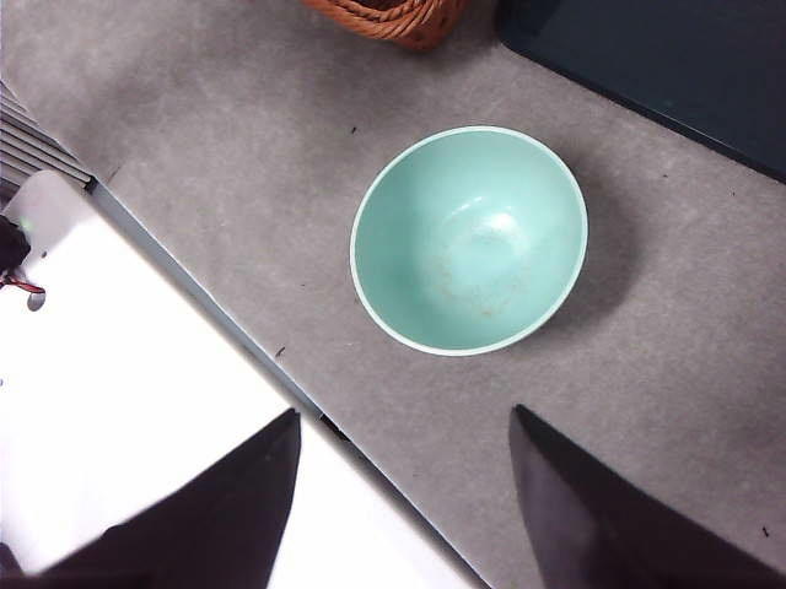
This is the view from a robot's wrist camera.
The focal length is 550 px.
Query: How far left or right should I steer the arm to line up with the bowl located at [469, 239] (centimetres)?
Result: Right by 4 cm
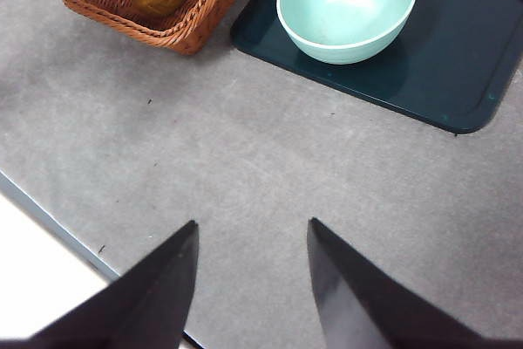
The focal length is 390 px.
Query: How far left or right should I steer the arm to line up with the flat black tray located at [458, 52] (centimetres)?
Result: Right by 19 cm
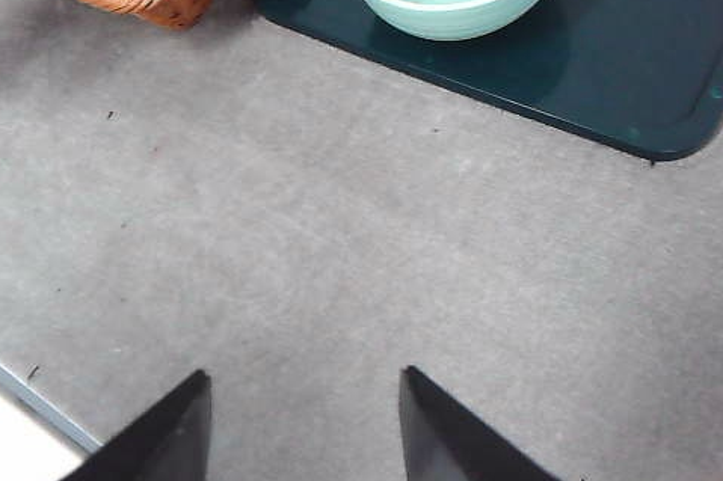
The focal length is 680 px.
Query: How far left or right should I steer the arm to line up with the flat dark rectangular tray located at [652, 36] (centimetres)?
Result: Right by 18 cm
